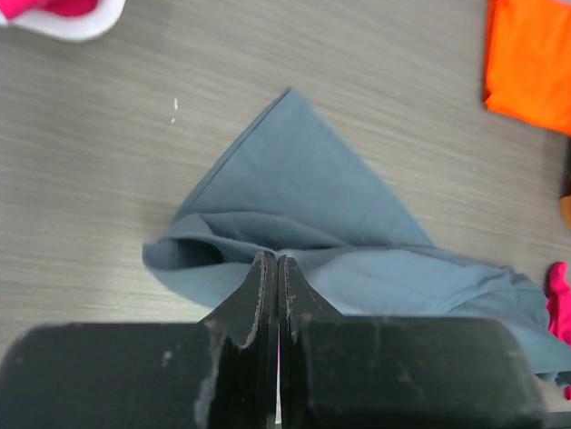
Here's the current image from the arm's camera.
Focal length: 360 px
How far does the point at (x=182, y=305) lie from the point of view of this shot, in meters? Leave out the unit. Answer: 0.371
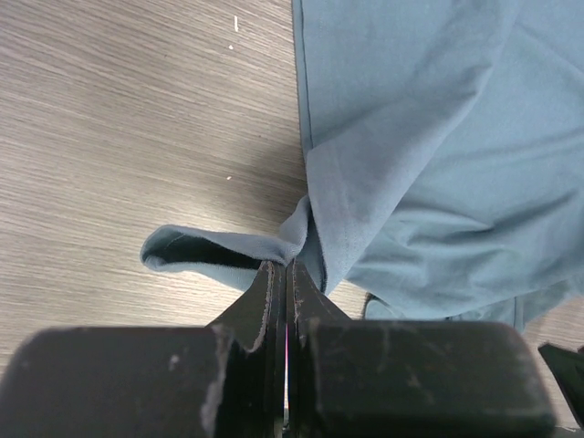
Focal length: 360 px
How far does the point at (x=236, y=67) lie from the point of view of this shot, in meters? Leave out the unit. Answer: 0.281
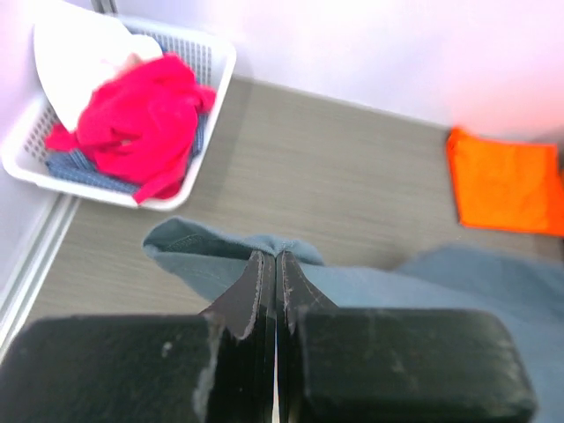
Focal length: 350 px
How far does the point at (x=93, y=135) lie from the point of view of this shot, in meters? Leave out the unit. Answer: 0.465
